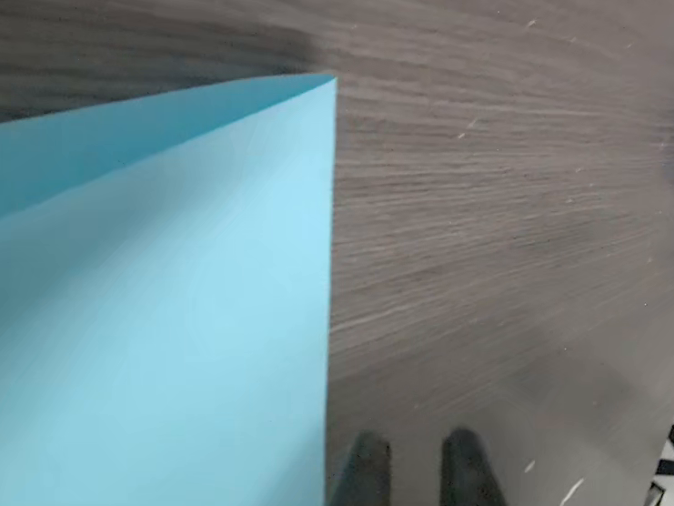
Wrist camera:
Question: From the camera, how far is pixel (16, 95)?
a: 460 millimetres b: 220 millimetres c: 106 millimetres d: 51 millimetres
Answer: c

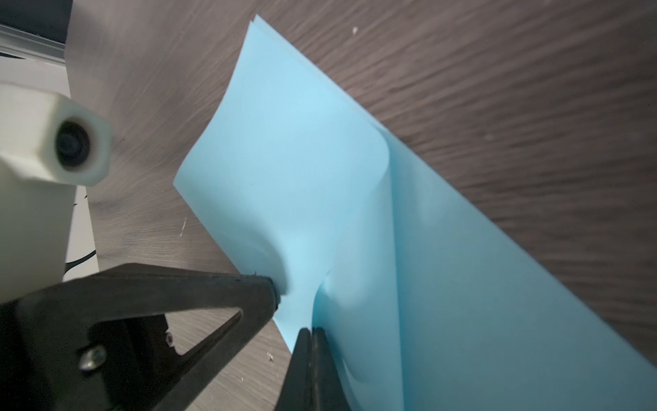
Question: From the camera, how far is pixel (438, 216)?
a: 64 millimetres b: 24 millimetres c: 39 millimetres d: 14 millimetres
Answer: a

